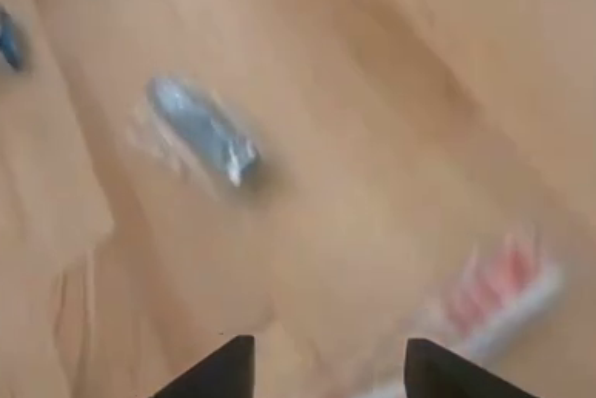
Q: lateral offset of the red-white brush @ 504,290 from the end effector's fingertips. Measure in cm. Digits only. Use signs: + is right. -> 5.1
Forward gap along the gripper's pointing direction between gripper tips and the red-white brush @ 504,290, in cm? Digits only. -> 3.7
